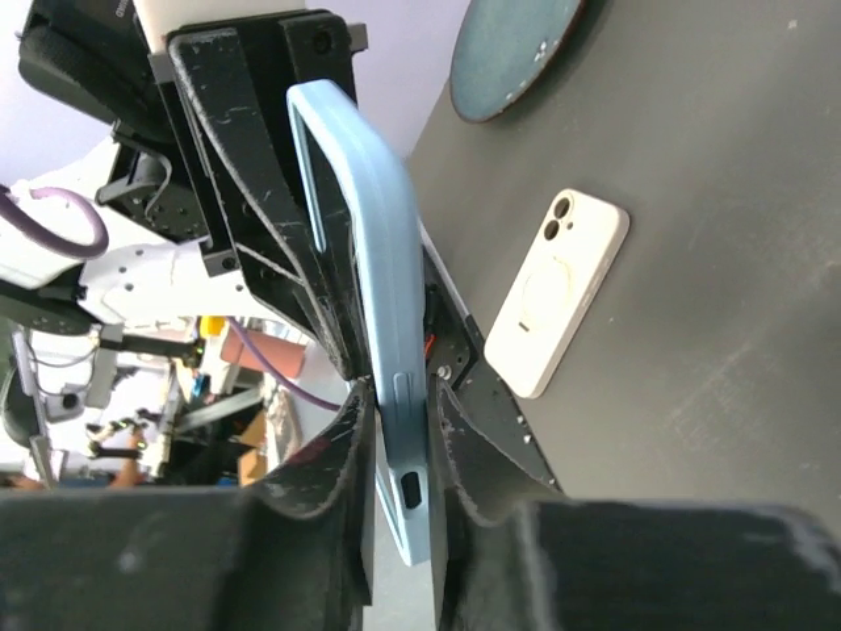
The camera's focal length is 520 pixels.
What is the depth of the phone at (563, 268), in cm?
38.0
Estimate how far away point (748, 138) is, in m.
0.28
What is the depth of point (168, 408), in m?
2.95
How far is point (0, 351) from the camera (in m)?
0.60
